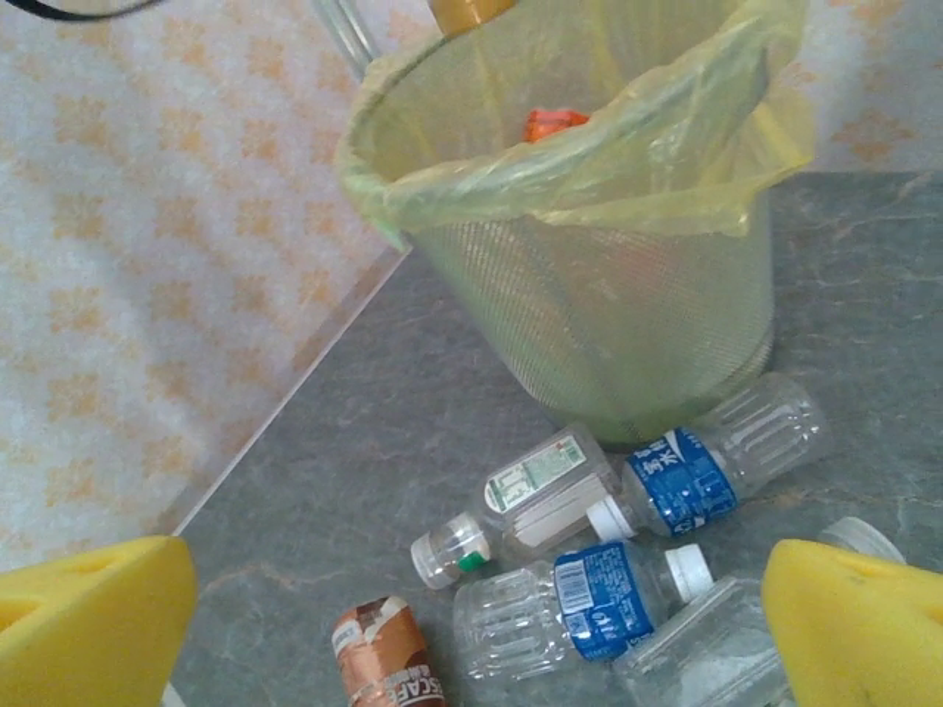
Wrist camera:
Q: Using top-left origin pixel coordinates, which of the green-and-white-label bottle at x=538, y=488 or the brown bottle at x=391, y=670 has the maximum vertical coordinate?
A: the brown bottle
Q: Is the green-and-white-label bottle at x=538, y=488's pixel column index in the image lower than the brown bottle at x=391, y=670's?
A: no
